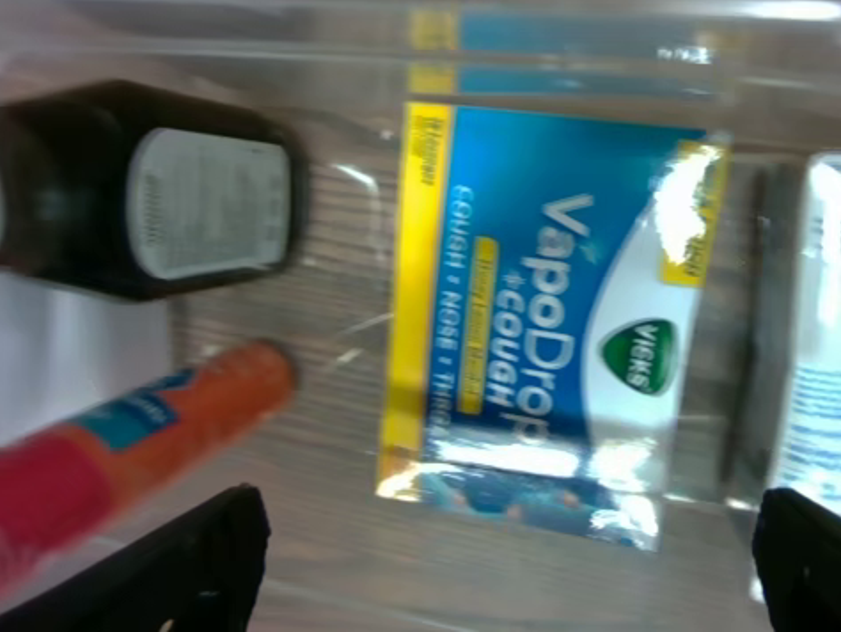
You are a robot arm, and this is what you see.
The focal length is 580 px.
> sideways move needed to align with the container at [126, 185]? I need it in centimeters. Return JSON. Count right as positive.
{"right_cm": -9}
> By how much should the gripper move forward to bring its tips level with the container at [126, 185]? I need it in centimeters. Return JSON.
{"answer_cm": 6}
